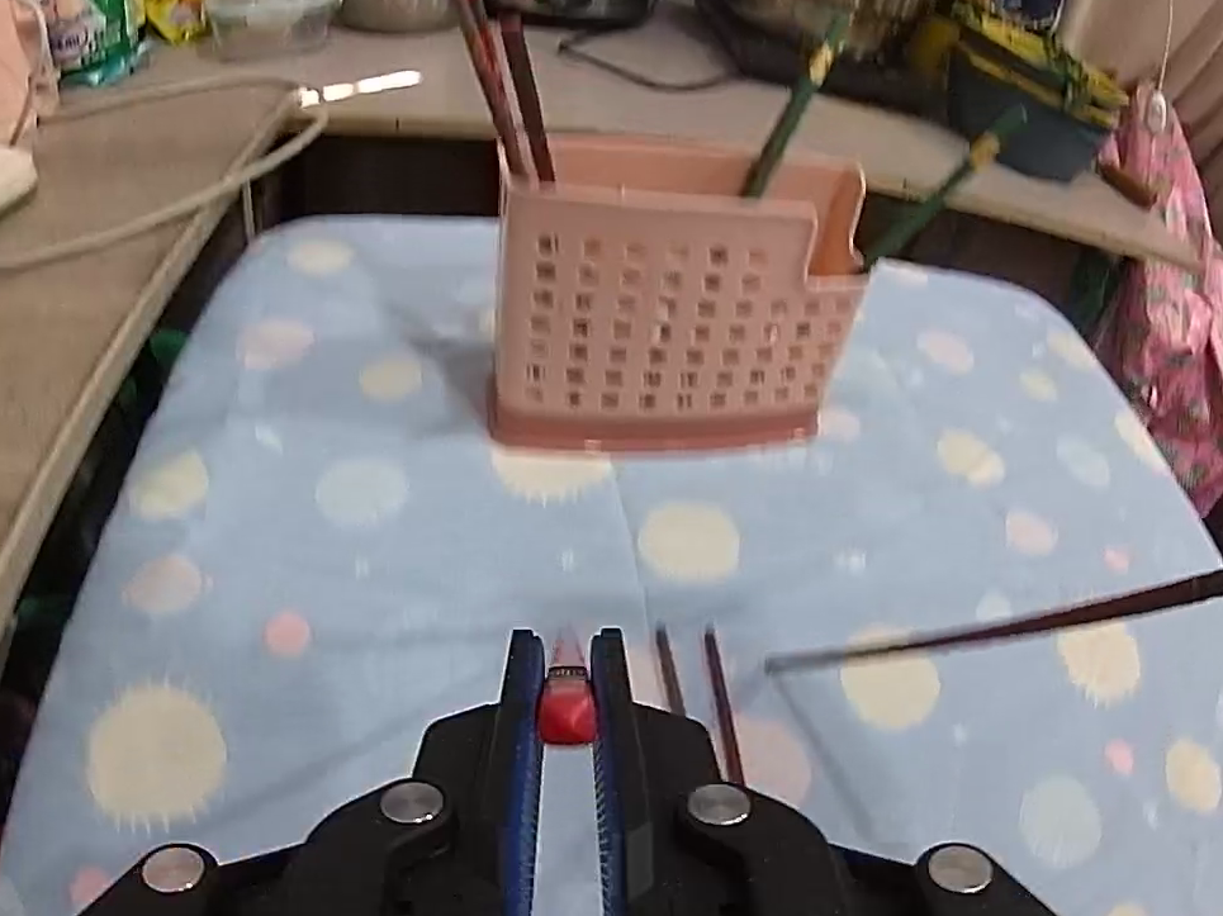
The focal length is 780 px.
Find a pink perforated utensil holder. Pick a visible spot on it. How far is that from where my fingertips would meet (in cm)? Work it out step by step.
Where the fingertips would meet: at (565, 651), depth ≈ 13.1 cm
Pink perforated utensil holder: at (673, 309), depth ≈ 35.0 cm
Forward = object depth - fingertip depth = 35.0 - 13.1 = 21.9 cm
Right of the fingertips ≈ 4.9 cm
Down from the fingertips ≈ -9.8 cm
Total distance = sqrt(forward^2 + right^2 + down^2) = sqrt(21.9^2 + 4.9^2 + (-9.8)^2) = 24.5 cm
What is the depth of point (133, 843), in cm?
23.2
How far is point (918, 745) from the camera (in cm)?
29.7
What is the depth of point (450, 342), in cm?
45.5
